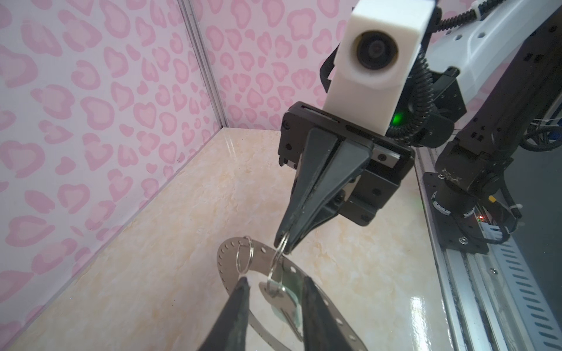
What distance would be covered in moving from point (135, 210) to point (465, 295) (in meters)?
0.78

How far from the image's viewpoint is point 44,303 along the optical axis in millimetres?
419

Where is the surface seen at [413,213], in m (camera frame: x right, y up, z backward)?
(0.307, -0.081, -0.436)

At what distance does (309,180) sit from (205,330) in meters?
0.35

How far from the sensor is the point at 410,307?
31.6 cm

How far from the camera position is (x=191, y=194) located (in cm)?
58.5

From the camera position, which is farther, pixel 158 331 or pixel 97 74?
pixel 97 74

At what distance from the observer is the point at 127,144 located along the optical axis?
1.795 ft

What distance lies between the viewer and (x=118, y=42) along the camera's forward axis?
502 mm

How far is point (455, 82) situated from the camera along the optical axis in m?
0.20

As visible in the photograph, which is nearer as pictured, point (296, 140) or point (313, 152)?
point (313, 152)

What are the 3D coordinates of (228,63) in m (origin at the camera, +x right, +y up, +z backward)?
(-0.174, 0.394, -0.745)

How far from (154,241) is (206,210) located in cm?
13.5

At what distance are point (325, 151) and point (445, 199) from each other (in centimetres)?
41.5

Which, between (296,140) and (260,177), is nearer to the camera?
(296,140)

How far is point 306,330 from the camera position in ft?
0.25

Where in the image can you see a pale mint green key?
(281, 299)

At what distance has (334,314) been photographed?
10.4cm
